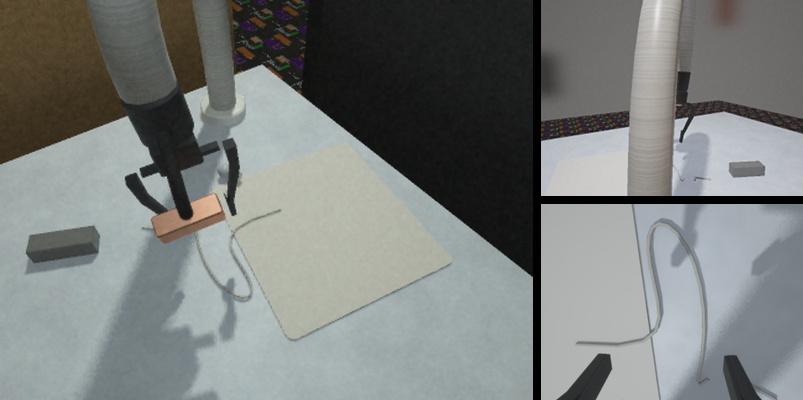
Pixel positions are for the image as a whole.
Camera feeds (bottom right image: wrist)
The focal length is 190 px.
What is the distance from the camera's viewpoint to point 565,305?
0.209 metres

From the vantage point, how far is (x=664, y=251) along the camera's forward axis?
17.3 cm

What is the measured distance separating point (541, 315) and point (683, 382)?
0.172 m

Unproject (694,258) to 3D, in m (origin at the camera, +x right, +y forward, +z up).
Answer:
(0.019, 0.164, 0.038)

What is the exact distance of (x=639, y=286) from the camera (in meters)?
0.185

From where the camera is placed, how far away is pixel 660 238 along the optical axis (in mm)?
171

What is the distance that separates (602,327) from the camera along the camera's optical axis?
20.7cm

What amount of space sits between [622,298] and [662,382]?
0.102 metres

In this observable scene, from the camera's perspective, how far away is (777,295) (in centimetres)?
16.3

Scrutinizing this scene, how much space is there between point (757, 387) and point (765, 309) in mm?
81

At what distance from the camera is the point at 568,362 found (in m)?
0.231

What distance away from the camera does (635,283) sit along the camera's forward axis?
18.5 centimetres

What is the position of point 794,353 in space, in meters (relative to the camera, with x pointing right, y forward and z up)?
(0.115, 0.175, -0.049)

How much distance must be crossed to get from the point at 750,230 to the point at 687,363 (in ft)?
0.463
